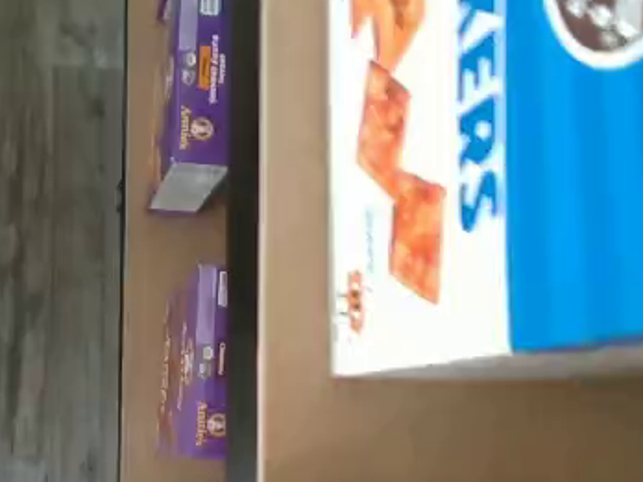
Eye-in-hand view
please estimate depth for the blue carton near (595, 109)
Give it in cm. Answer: Roughly 18.3cm
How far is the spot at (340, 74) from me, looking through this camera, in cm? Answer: Roughly 32.9cm
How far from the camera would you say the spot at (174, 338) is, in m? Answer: Roughly 0.876m
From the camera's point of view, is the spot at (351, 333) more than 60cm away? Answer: No
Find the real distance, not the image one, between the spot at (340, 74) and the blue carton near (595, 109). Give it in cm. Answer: Roughly 15.3cm
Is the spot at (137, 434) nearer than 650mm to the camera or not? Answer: No
